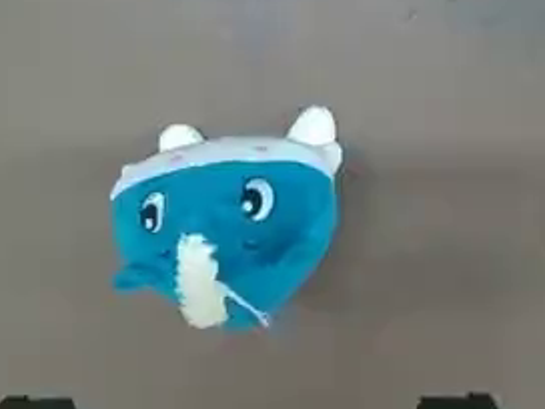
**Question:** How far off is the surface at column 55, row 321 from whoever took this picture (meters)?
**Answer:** about 0.646 m

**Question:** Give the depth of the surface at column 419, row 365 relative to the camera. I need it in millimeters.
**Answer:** about 642 mm

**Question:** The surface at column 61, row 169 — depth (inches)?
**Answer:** about 24.3 in

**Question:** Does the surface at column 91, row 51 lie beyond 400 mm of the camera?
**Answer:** yes

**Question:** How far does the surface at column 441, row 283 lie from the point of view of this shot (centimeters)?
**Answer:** about 62.5 cm

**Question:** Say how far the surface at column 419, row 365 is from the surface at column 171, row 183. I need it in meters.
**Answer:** about 0.299 m

